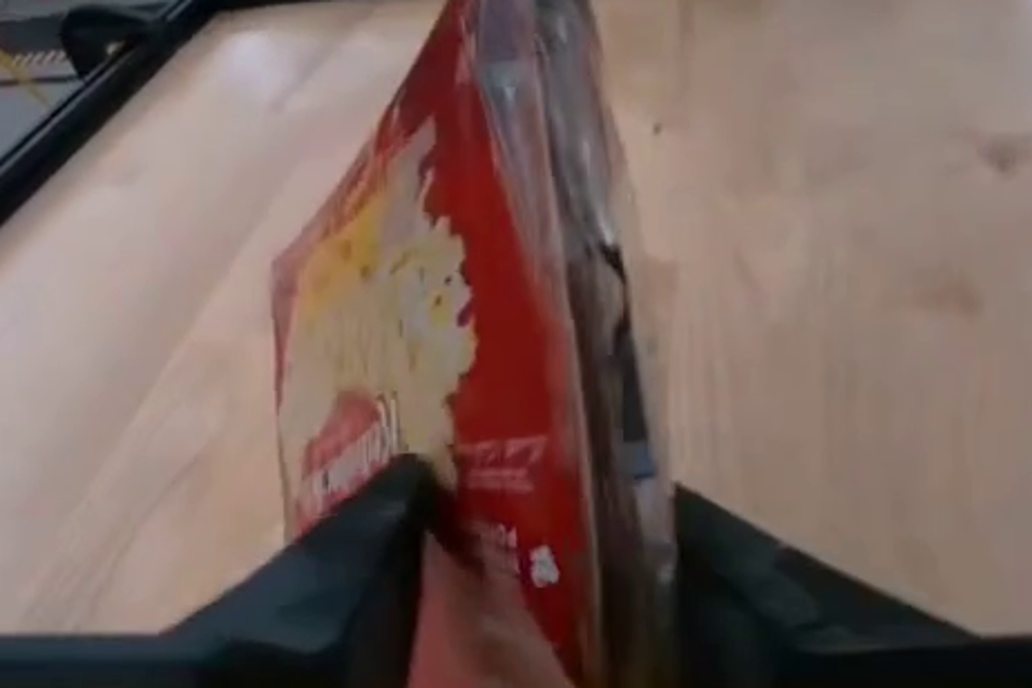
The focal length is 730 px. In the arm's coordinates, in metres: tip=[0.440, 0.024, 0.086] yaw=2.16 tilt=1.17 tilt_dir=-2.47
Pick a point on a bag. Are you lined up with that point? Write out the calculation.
Bag: at (467, 298)
Going straight down, the gripper lands at: (517, 498)
Gap right in the image ≈ -0.002 m
Gap up in the image ≈ 0.007 m
Image right, in the arm's axes = (cos(yaw), sin(yaw)) = (cos(2.16), sin(2.16)) = (-0.556, 0.831)
Image up, in the arm's axes = (-sin(yaw), cos(yaw)) = (-0.831, -0.556)
Move = gap right × image right + gap up × image up = -0.002 × (-0.556, 0.831) + 0.007 × (-0.831, -0.556) = (-0.005, -0.006) m
Goal = tip + move = (0.440, 0.024) + (-0.005, -0.006) = (0.435, 0.018) m
Distance to move = √((-0.005)² + (-0.006)²) = 0.008 m
Lined up (within 0.02 m)? 0.008 < 0.02, so yes
